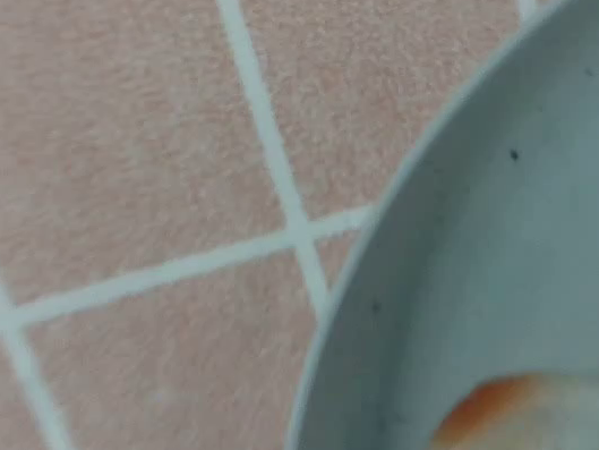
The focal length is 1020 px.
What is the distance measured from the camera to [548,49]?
0.153 meters

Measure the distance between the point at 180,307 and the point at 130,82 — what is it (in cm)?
3.2

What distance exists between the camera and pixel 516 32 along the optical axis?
15.2 cm

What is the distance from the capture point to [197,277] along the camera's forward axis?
0.154 metres

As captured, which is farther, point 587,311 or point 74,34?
point 587,311

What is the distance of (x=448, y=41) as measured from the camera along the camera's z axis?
0.154 m

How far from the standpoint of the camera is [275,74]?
0.495 ft

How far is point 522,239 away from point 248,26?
53 millimetres

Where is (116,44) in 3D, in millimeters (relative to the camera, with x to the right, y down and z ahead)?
(-24, -24, 146)

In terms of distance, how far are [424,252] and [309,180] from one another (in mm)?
21

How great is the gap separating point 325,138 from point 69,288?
4.2 cm

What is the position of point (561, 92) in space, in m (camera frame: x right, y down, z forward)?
(0.040, -0.021, 0.157)

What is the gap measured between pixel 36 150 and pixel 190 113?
21 mm

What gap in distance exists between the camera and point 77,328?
153 mm

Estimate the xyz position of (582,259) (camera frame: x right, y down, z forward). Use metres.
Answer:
(0.046, 0.005, 0.164)

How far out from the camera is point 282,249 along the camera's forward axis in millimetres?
156

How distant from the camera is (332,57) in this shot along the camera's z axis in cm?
15.2

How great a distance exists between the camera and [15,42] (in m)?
0.144

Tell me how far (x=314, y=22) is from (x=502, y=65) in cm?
2.8
